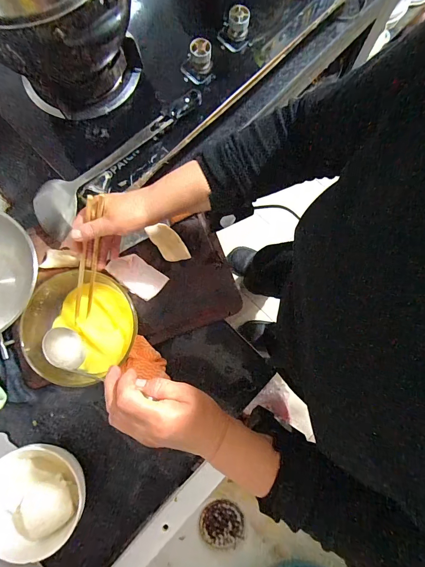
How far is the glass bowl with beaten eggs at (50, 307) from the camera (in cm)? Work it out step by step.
Edges: (75, 269), (75, 387)
True size ≈ 18.9 cm
Apparent size = 387 − 269 = 118 px
Focal length ≈ 320 px
Depth = focal length × true size ÷ apparent size = 320 × 18.9 ÷ 118 = 51.3 cm
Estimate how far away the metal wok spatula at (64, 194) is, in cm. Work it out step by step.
Edges: (47, 236), (195, 90)
True size ≈ 36.0 cm
Apparent size = √((195 − 47)² + (236 − 90)²) = 208 px
Depth = focal length × true size ÷ apparent size = 320 × 36.0 ÷ 208 = 55.4 cm
